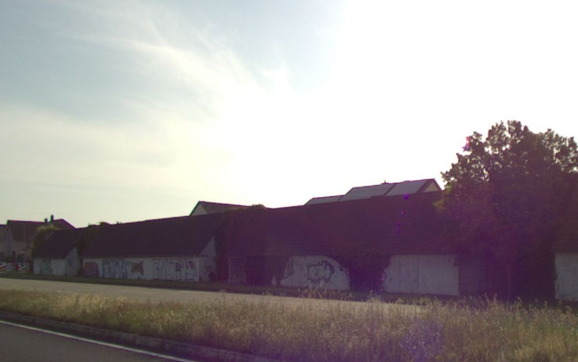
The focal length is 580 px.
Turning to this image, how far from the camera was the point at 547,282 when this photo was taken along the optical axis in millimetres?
30269

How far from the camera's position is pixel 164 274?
59495 millimetres

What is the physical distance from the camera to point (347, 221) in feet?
138

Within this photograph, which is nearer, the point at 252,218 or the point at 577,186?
the point at 577,186

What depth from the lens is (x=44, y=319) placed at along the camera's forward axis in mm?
14288

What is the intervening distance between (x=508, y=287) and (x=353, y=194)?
3750cm

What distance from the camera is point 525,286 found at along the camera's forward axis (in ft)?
102

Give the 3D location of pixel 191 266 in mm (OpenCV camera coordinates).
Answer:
(-8922, 7758, 55934)

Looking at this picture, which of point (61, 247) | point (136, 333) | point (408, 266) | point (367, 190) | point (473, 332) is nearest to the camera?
point (473, 332)

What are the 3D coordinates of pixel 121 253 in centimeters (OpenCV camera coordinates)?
(-1806, 798, 6773)

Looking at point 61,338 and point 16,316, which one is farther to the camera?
point 16,316

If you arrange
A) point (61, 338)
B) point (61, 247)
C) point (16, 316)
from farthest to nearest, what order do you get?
point (61, 247) > point (16, 316) > point (61, 338)

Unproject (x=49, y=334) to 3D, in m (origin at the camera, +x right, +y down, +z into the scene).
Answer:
(-4.82, 3.06, 12.60)

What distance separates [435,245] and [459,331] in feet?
90.8

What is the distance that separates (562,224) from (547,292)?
3.72m

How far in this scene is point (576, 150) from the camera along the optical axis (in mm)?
31617

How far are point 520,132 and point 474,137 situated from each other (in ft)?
8.51

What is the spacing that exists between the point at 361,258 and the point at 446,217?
26.5ft

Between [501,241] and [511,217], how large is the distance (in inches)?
50.8

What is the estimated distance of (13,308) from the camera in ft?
52.8

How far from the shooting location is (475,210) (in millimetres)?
28249

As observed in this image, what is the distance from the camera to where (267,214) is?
170 ft

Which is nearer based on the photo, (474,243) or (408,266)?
(474,243)
